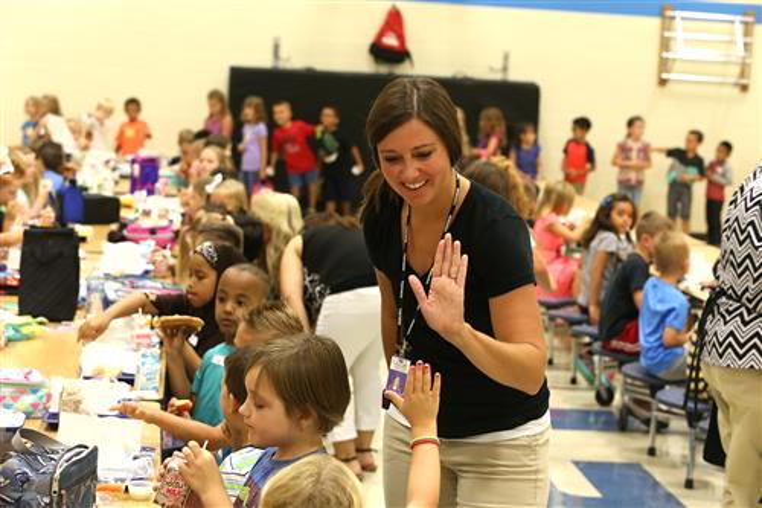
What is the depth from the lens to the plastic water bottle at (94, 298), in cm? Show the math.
Opposite edges: (94, 279), (95, 314)
Actual size parallel to the image plane ≈ 16.5 cm
Apparent size = √((95 − 94)² + (314 − 279)²) = 35 px
Focal length ≈ 1830 px
Depth = focal length × actual size / apparent size = 1830 × 16.5 / 35 = 862.7 cm
